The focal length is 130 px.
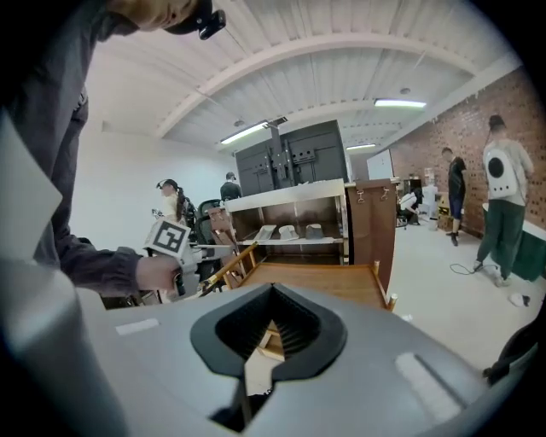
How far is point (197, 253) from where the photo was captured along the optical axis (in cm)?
24.5

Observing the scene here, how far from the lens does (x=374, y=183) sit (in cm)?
49.6

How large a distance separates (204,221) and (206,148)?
112.31 inches

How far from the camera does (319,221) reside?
1.06m

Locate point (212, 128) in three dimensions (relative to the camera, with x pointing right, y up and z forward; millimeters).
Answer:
(-1360, 2001, 2373)

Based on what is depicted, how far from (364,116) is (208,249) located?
4.70 m

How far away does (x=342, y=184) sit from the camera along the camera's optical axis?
0.55 metres

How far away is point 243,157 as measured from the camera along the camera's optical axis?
4.670ft

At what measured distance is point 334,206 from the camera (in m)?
0.99

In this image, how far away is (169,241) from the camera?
0.660 feet

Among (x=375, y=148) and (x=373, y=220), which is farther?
(x=375, y=148)

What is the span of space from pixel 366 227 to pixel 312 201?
52.4cm

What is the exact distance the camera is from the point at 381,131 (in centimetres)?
313.0

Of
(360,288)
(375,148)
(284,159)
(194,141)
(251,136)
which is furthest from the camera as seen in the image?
(375,148)

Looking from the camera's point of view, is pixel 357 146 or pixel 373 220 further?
pixel 357 146

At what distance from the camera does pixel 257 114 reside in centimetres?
235.7

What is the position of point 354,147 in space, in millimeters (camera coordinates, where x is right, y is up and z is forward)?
(3345, 2973, 4480)

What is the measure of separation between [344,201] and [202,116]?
2.85 meters

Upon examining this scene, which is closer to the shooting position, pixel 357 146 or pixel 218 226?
pixel 218 226

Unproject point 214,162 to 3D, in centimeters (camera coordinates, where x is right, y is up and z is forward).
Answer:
(-159.2, 149.7, 312.1)

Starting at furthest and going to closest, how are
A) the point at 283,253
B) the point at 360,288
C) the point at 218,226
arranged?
the point at 283,253 → the point at 218,226 → the point at 360,288

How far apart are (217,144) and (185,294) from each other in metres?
3.81

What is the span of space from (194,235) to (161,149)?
2.21 metres
